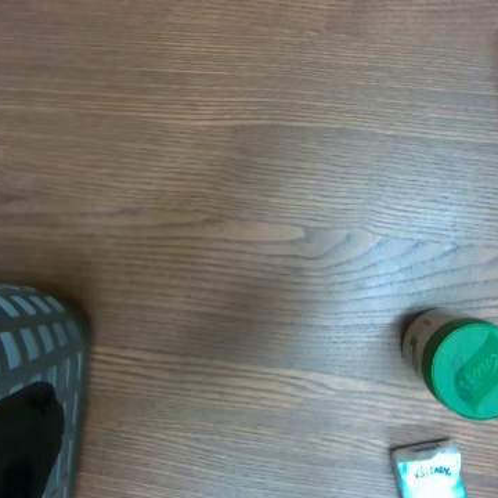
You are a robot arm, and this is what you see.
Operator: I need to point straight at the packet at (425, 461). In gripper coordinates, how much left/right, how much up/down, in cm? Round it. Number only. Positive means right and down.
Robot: 11, 23
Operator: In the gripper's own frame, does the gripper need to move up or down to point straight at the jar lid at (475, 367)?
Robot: down
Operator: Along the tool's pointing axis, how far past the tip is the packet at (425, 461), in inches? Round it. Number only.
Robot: 7
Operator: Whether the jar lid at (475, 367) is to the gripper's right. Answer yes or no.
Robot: yes
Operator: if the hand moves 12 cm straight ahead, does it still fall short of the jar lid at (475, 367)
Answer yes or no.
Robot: yes
